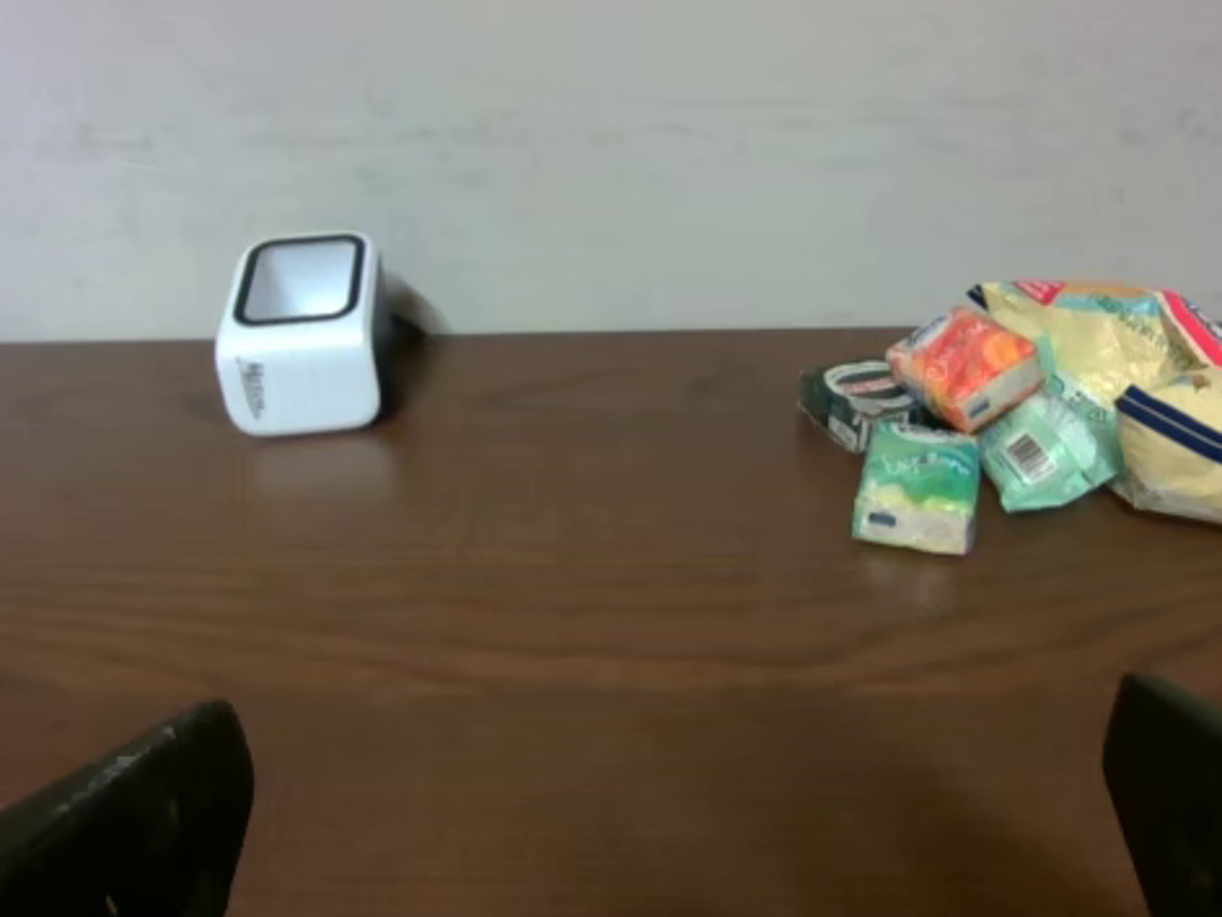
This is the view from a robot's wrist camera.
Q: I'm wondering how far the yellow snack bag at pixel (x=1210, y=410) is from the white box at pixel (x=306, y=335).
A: 46.1 cm
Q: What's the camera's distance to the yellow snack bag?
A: 37.9 cm
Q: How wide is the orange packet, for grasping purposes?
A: 5.6 cm
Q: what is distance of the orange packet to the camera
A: 42.5 cm
